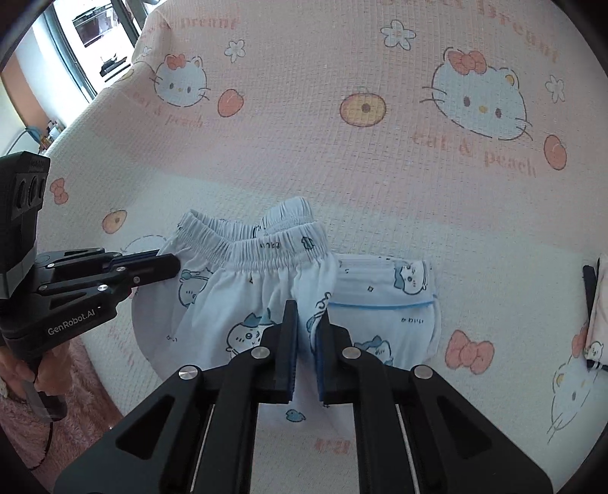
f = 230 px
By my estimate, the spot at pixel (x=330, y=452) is 6 in from the camera.
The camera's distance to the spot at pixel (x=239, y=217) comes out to 12 in.
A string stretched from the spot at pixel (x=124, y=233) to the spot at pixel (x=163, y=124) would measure 11 in.
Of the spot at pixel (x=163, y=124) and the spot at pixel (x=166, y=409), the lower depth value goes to the spot at pixel (x=166, y=409).
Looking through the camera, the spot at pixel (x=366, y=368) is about 3 in away.
